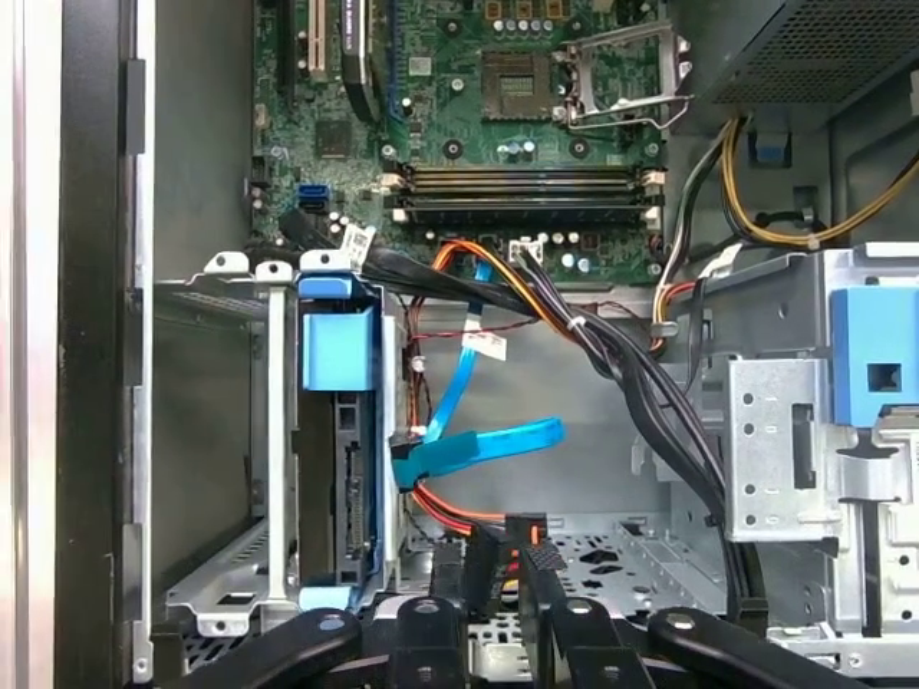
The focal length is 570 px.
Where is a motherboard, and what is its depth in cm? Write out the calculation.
Pixel: (409, 118)
Edges: (254, 144), (662, 144)
Apparent size = 662 - 254 = 408 px
True size ≈ 24.2 cm
Distance from the camera = focal length × true size / apparent size = 570 × 24.2 / 408 = 33.8 cm
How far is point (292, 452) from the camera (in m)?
0.200
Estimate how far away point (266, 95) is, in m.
0.339
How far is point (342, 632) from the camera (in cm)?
10.1
